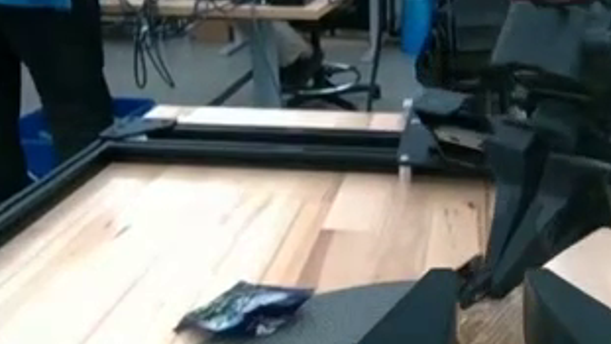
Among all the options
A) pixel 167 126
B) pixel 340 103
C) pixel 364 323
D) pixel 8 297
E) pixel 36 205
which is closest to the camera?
pixel 364 323

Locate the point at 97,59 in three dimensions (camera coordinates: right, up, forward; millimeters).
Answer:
(-549, 302, 1880)

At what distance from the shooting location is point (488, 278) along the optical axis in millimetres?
308

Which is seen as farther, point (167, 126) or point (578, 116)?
point (167, 126)

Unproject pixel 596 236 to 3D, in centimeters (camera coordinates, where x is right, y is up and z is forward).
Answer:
(24.2, -5.4, 49.5)

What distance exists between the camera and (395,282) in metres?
0.460

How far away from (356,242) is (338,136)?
198 mm

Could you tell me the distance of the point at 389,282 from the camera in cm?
46.1

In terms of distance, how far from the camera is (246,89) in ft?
11.619

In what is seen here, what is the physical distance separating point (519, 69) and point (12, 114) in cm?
193.5

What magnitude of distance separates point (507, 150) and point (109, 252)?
347 millimetres

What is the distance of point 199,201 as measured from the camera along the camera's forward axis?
2.009ft

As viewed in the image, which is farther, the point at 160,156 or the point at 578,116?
the point at 160,156

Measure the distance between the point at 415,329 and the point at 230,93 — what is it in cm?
343.5

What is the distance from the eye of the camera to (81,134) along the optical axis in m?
1.941

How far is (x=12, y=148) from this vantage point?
2.022 metres

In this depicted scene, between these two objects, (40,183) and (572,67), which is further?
(40,183)

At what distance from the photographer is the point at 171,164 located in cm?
69.4

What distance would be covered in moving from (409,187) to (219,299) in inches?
9.09

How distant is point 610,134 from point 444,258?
0.220 metres

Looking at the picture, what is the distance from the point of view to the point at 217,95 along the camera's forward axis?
134.43 inches

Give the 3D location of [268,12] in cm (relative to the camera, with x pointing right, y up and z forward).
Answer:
(-9.7, 45.6, 189.9)

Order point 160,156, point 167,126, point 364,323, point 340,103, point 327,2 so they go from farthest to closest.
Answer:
point 340,103, point 327,2, point 167,126, point 160,156, point 364,323
